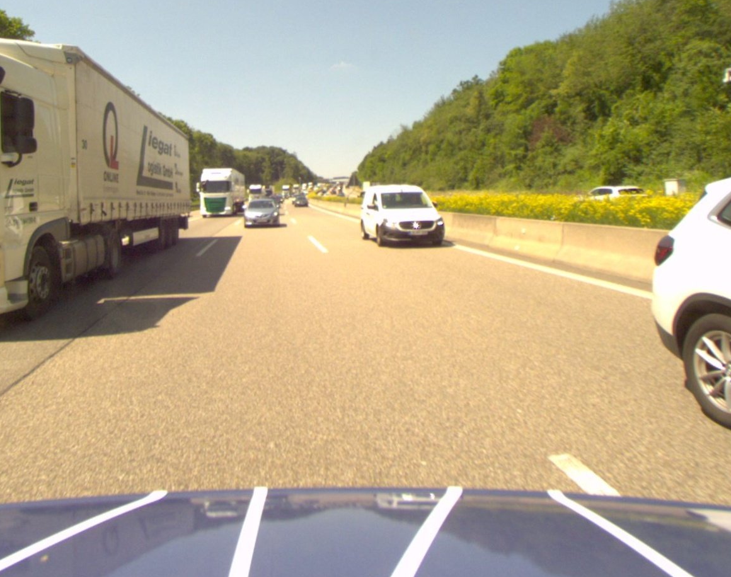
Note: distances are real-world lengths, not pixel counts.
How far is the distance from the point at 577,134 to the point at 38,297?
78325mm

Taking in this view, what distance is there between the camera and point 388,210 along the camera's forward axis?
18.1 meters

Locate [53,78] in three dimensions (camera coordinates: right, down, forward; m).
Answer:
(-4.54, -3.00, 7.32)

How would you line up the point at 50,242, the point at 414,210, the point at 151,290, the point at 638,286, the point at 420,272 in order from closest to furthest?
1. the point at 638,286
2. the point at 50,242
3. the point at 151,290
4. the point at 420,272
5. the point at 414,210

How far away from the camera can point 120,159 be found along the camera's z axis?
10747mm

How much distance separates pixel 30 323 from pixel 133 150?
20.6 feet

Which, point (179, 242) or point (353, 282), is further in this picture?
point (179, 242)

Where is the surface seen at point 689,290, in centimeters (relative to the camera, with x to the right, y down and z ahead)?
(206, -3, 429)

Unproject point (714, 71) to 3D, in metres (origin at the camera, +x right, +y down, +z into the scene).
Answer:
(26.45, -17.21, 48.45)

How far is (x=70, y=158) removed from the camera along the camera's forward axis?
26.5ft

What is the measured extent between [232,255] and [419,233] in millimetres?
5718

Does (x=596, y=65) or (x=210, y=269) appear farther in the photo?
(x=596, y=65)

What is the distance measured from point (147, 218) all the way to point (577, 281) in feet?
35.6

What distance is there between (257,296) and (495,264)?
5.89m

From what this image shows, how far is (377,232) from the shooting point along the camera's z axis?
1758cm

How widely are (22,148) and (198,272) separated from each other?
6034 mm

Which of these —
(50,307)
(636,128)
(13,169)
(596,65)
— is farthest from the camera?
(596,65)

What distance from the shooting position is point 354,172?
45417 mm

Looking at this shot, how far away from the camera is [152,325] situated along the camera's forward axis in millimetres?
7452

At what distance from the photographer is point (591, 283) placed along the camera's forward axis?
537 cm

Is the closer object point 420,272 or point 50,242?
point 50,242

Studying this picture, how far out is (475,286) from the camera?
34.1 feet

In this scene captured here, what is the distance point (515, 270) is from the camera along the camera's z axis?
40.6 ft
